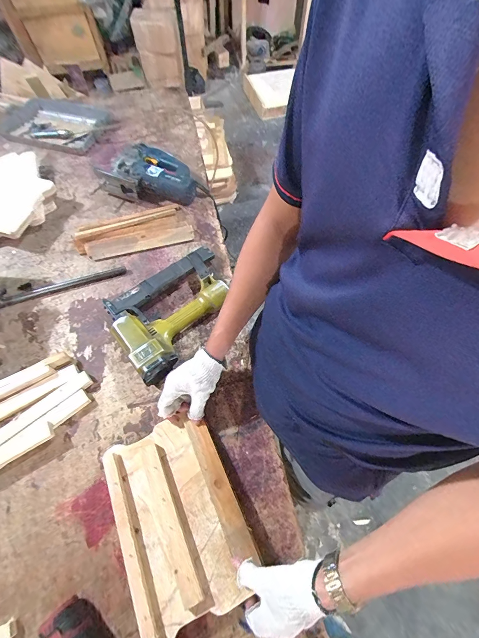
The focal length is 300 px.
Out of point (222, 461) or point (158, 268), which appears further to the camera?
point (158, 268)

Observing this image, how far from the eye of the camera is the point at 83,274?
713 mm

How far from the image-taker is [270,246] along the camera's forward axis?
1.472ft

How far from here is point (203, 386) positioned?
1.711 feet

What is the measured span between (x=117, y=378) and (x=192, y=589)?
371 millimetres

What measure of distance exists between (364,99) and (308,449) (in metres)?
0.398

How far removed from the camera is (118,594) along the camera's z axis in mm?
449

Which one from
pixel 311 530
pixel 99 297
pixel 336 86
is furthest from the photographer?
pixel 311 530

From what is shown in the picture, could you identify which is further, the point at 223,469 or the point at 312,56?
the point at 223,469

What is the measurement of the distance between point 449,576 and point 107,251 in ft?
2.652

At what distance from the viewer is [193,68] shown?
5.912 feet

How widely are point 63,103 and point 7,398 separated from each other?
993 millimetres

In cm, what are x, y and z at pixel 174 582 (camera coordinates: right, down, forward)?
(-9.5, 38.8, 43.9)

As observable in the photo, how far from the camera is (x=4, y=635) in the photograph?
0.425 meters

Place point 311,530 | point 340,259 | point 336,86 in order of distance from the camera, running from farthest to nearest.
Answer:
1. point 311,530
2. point 340,259
3. point 336,86

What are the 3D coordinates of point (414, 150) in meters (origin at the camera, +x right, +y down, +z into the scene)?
(0.098, -0.094, 0.166)

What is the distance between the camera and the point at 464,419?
0.721 feet

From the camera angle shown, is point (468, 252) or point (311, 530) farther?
point (311, 530)

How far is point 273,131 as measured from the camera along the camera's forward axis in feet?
6.399

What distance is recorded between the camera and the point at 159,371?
0.550 metres

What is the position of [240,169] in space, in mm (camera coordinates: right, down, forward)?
(8, -931, 1848)

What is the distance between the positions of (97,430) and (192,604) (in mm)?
312

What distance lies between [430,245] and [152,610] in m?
0.557
